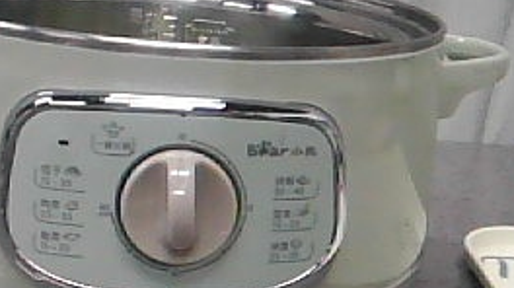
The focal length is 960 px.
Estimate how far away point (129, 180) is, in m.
0.309
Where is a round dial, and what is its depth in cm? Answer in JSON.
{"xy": [180, 197], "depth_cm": 30.4}
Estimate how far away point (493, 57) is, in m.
0.418
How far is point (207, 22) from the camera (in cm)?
51.7
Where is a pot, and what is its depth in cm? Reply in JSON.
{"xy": [148, 168], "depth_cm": 30.7}
